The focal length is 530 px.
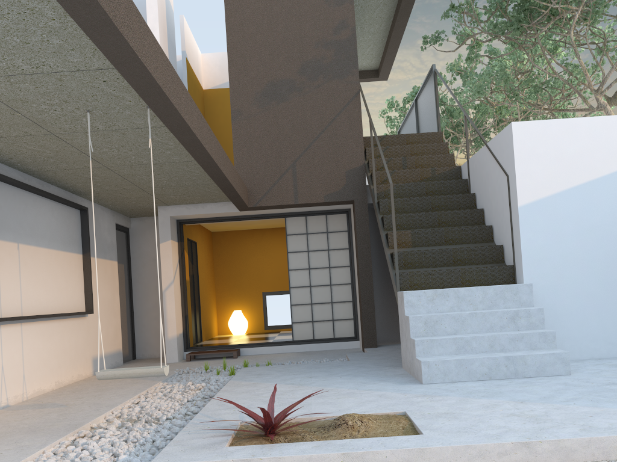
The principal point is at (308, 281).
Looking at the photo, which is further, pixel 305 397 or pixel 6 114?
pixel 6 114

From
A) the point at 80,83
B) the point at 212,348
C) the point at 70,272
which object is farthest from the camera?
the point at 212,348

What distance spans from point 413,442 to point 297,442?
1.93 ft

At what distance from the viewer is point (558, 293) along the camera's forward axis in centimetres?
491

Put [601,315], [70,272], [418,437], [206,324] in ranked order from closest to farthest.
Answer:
1. [418,437]
2. [601,315]
3. [70,272]
4. [206,324]

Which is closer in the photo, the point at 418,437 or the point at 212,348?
the point at 418,437

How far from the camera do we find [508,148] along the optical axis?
508 cm

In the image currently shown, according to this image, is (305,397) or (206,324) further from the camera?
(206,324)

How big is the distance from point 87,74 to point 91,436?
91.0 inches

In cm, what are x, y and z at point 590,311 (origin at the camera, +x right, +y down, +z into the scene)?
(260, 28, 491)

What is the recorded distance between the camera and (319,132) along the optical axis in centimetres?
712

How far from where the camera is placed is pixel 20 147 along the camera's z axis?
4.38m

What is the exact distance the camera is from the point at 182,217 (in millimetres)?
7607

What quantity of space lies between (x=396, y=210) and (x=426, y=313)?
1754mm

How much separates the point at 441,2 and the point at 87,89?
18.9 metres

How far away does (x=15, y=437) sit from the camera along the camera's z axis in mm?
3511

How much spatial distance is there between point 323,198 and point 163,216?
226cm

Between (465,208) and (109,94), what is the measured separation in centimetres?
412

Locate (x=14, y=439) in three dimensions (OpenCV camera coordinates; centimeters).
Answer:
(-190, 103, 344)

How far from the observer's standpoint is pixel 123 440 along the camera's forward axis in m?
3.39

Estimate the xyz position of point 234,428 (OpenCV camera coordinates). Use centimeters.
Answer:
(-43, 86, 311)

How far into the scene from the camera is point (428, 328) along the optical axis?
15.0ft

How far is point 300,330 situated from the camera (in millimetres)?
7832
